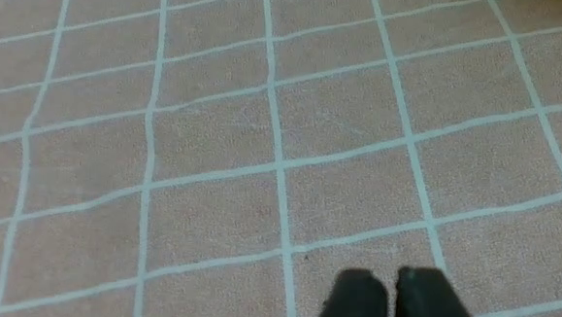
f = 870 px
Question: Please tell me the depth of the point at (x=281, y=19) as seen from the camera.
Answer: About 0.382 m.

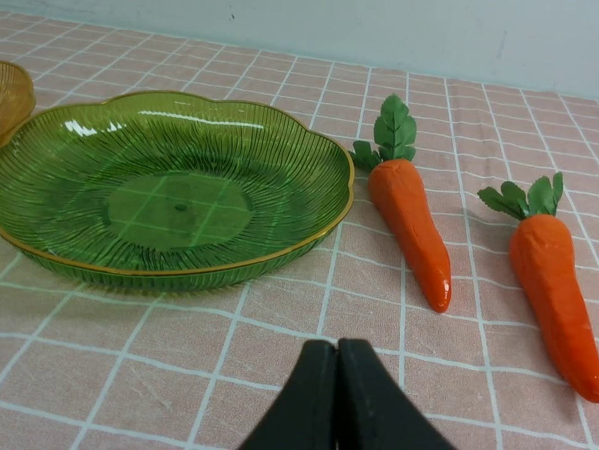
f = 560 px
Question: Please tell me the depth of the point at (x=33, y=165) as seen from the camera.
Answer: About 0.419 m.

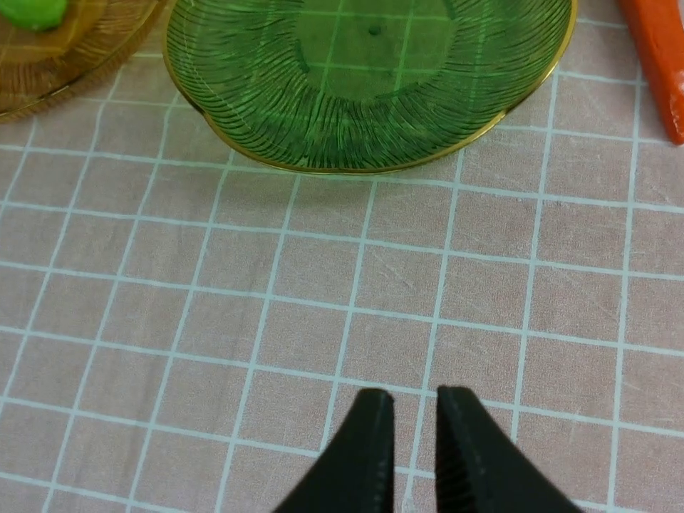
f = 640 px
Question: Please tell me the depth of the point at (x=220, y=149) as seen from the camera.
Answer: About 0.426 m.

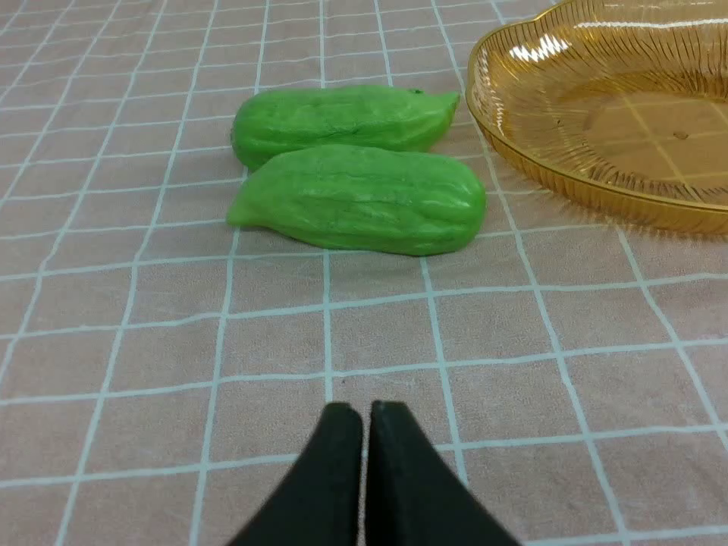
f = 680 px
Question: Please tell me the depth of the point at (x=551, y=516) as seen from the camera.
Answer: About 0.231 m.

